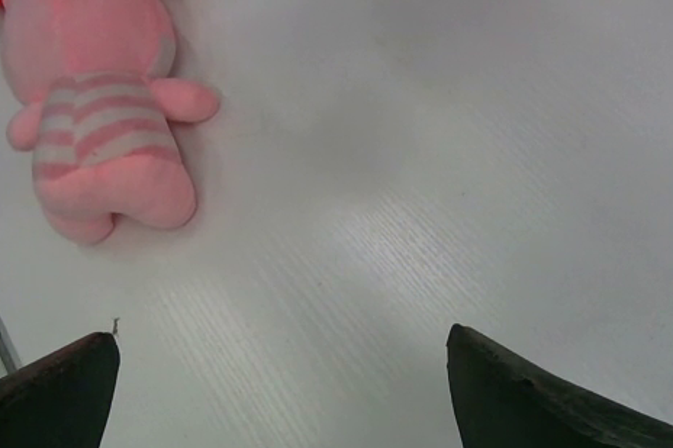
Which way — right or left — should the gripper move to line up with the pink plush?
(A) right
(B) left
B
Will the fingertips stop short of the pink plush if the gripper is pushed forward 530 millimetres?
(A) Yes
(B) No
B
